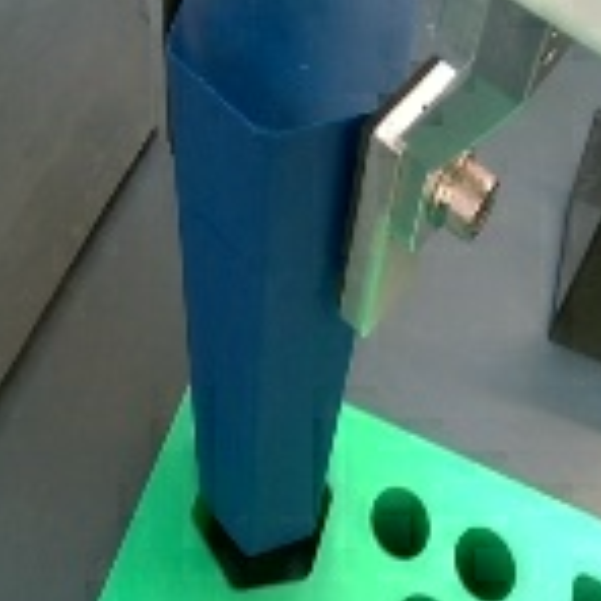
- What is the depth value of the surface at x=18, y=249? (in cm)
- roughly 32.3 centimeters
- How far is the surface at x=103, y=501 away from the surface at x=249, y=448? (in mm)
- roughly 142 millimeters
